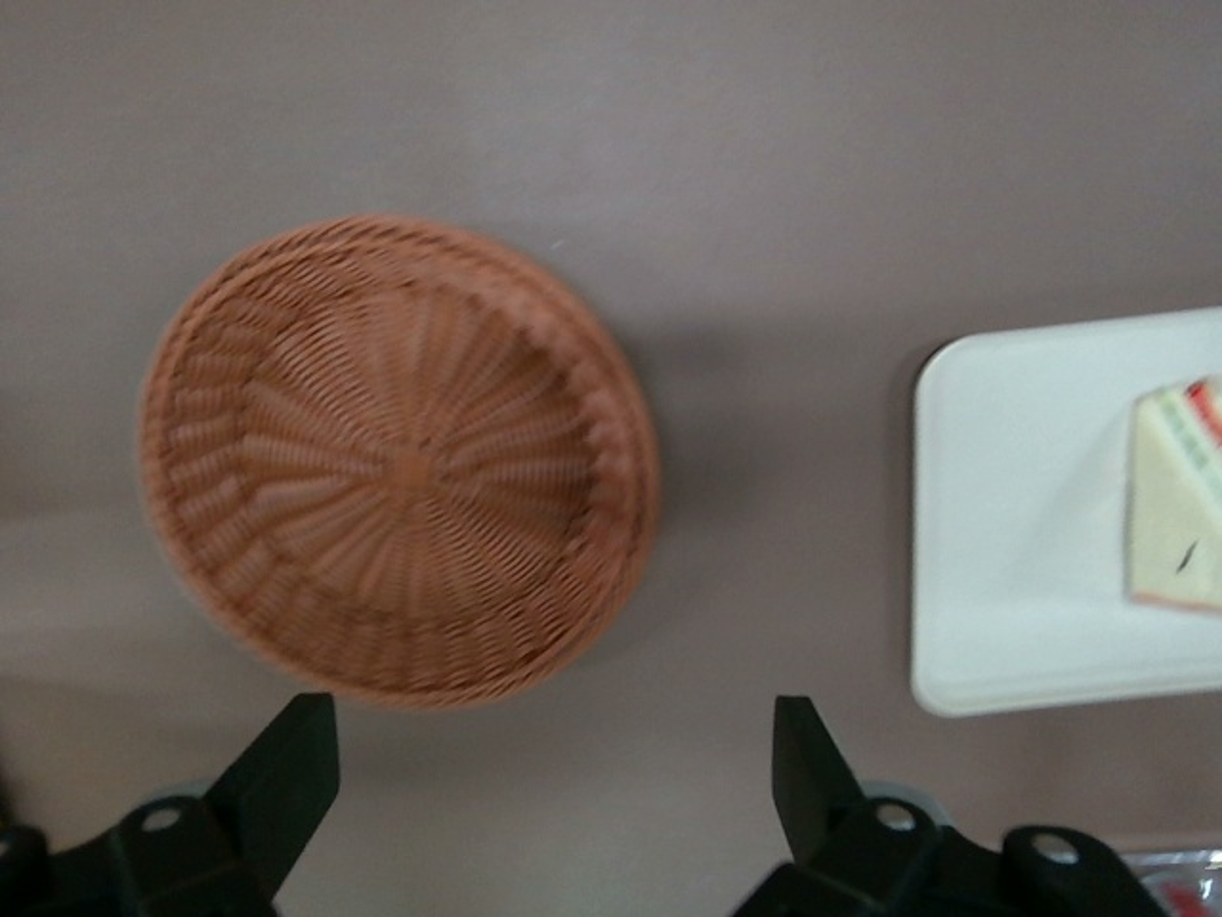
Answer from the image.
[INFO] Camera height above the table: 45 cm.
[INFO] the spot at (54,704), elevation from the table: 0 cm.
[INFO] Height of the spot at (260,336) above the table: 2 cm.
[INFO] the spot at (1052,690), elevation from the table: 0 cm.
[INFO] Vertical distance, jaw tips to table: 31 cm.
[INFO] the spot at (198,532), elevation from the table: 4 cm.
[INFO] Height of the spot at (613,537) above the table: 4 cm.
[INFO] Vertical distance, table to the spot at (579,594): 4 cm.
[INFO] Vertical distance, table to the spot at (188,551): 5 cm.
